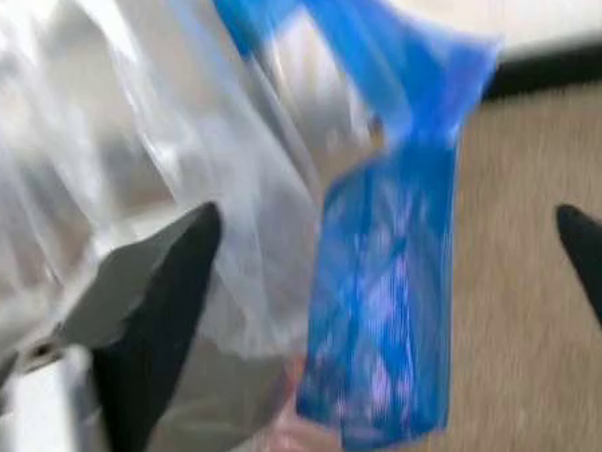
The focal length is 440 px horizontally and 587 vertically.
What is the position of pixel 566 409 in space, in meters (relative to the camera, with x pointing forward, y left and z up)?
(0.327, -0.210, -0.109)

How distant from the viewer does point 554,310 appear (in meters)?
0.369

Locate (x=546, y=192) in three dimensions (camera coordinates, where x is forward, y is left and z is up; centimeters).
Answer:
(42.9, -25.4, 2.6)

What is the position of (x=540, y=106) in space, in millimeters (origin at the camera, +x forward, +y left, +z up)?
(484, -281, 105)

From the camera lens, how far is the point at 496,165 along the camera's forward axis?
462 mm

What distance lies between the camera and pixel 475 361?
1.202 ft

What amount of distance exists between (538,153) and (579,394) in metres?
0.207

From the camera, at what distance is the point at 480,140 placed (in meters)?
0.484

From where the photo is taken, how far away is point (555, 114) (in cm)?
47.2

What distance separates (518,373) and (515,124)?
0.233 m

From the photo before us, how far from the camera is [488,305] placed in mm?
389

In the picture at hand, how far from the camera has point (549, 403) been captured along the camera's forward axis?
0.333 meters

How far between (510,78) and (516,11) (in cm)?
6.5

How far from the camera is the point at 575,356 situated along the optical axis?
0.345m

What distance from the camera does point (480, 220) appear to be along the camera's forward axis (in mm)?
436
